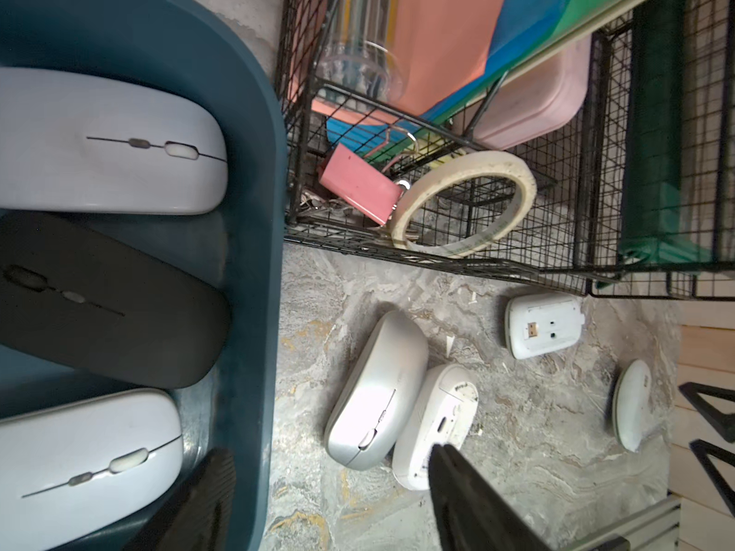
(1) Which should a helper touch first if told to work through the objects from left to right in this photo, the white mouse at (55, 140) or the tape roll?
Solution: The white mouse
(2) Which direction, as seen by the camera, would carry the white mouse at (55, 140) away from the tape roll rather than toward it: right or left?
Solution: Left
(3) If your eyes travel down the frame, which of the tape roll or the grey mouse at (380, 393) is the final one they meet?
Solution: The grey mouse
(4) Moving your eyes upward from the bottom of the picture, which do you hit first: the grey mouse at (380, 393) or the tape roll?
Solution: The grey mouse
